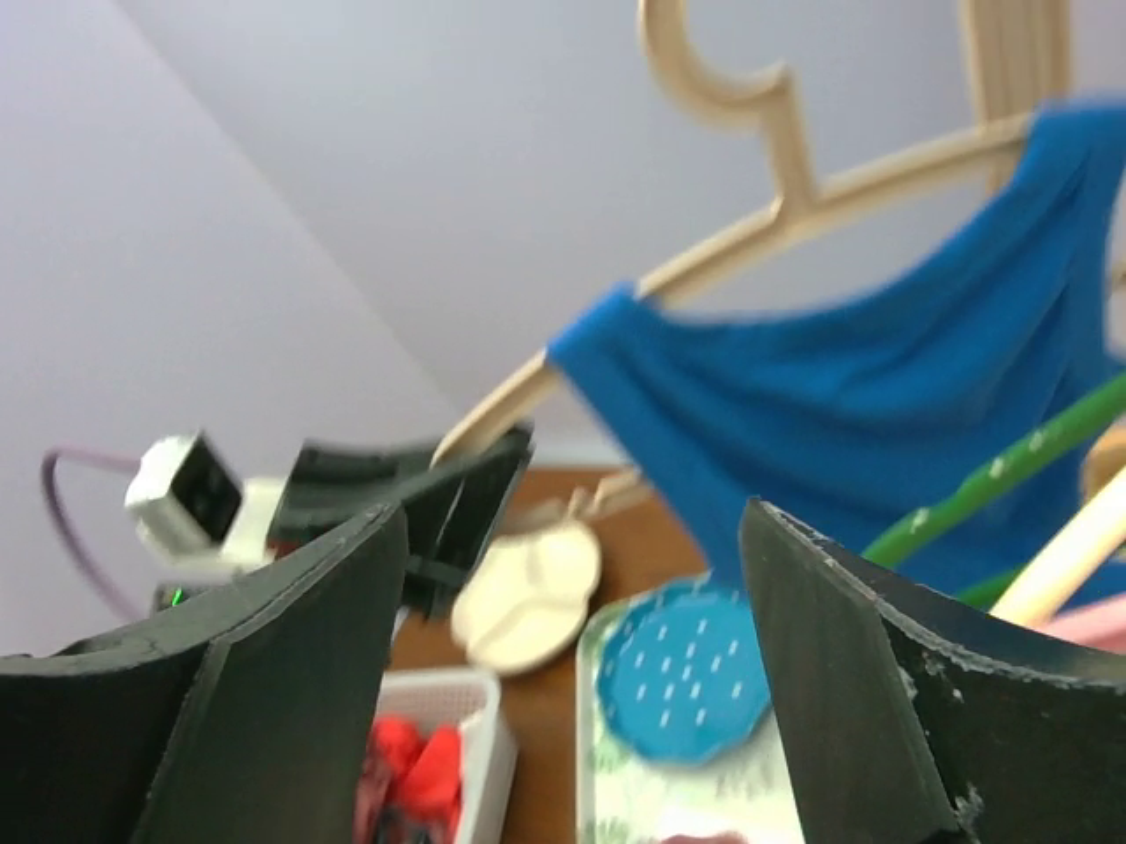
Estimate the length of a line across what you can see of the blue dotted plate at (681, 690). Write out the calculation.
Real size ≈ 18.8 cm
Opposite edges: (659, 589), (699, 763)
Apparent size = √((699 − 659)² + (763 − 589)²) = 179 px
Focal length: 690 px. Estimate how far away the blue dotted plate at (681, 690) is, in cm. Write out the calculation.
Distance = focal length × real size ÷ apparent size = 690 × 18.8 ÷ 179 = 72.5 cm
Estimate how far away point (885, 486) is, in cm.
34.2
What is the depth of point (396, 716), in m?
0.761
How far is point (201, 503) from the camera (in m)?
0.318
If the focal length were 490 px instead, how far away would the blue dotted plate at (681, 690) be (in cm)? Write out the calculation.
Distance = focal length × real size ÷ apparent size = 490 × 18.8 ÷ 179 = 51.5 cm
